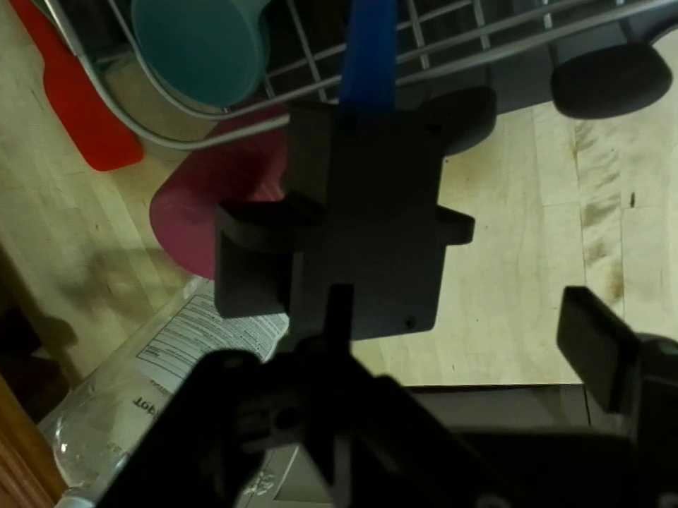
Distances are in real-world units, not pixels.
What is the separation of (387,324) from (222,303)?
2.47 inches

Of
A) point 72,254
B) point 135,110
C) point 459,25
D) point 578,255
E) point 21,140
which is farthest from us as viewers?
point 72,254

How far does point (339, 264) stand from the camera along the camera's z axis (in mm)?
183

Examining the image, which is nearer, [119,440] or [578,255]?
[119,440]

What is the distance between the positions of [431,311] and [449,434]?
11.8 cm

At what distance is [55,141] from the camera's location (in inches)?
17.05

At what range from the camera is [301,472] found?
89.3 centimetres

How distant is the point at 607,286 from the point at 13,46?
469 mm

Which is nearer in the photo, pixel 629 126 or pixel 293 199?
pixel 293 199

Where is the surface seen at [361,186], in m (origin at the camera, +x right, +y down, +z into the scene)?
(0.008, -0.023, 0.177)

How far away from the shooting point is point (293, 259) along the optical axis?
184 mm

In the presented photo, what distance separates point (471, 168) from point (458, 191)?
19mm

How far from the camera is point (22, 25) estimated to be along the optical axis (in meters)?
0.391

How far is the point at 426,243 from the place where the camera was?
7.55 inches

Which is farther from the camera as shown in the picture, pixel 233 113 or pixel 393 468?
pixel 233 113

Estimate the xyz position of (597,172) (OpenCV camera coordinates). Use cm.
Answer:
(16.2, -5.1, 31.8)

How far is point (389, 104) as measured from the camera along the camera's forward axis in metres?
0.184

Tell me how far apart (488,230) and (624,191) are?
88 mm

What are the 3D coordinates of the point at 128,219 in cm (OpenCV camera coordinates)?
(-17.9, -2.9, 45.0)

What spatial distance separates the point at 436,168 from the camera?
185 mm

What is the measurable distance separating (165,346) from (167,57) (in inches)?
6.70

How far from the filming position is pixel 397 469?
0.258 ft

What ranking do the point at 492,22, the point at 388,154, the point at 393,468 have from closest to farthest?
the point at 393,468 < the point at 388,154 < the point at 492,22
